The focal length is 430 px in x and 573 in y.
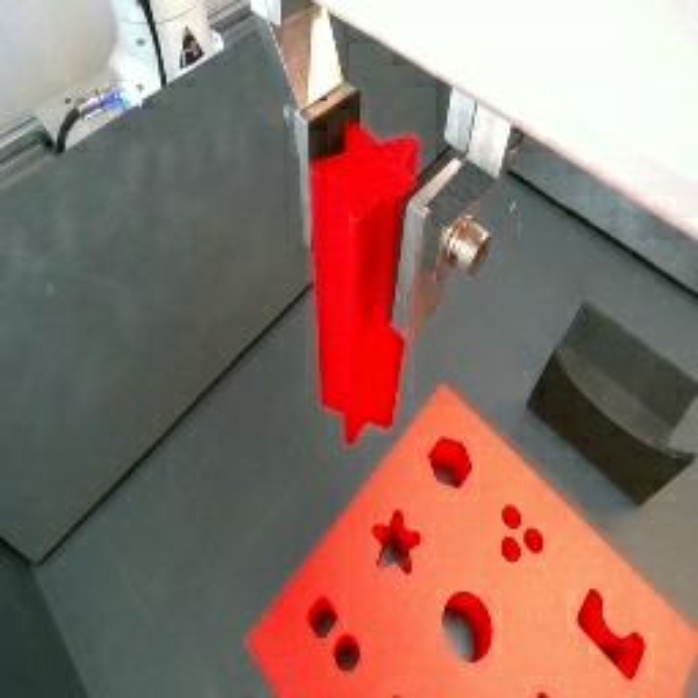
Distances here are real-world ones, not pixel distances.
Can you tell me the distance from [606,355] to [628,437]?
103mm

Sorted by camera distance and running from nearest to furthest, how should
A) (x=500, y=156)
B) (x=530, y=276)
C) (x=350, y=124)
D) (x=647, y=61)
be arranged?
(x=647, y=61) → (x=500, y=156) → (x=350, y=124) → (x=530, y=276)

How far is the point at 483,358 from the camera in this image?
0.465 meters

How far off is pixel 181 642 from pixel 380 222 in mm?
334

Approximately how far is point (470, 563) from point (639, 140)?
30.2 centimetres

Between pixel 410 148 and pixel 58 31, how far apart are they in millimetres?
765

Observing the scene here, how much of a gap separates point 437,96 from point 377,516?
0.456 m

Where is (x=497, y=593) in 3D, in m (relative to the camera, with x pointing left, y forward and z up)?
(-0.116, 0.313, -0.134)

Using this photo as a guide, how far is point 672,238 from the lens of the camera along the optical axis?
484 mm

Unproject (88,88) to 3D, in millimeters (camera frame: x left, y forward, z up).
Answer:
(400, 671, 314)

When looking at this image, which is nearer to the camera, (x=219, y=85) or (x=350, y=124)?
(x=350, y=124)

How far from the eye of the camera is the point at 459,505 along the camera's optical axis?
0.342 meters

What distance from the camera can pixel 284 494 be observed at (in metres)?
0.399

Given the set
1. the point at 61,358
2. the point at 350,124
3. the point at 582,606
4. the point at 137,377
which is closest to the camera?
the point at 350,124

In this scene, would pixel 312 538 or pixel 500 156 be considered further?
pixel 312 538

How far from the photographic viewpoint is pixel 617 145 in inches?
2.59

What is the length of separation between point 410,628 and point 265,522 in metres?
0.149

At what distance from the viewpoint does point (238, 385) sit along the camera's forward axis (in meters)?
0.454

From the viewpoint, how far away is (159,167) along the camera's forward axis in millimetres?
403

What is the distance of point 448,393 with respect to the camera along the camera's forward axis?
0.388m

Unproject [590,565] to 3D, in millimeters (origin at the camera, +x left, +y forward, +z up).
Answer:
(-189, 320, -122)

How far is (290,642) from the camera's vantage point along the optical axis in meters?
0.300

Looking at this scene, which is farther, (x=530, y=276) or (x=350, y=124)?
(x=530, y=276)
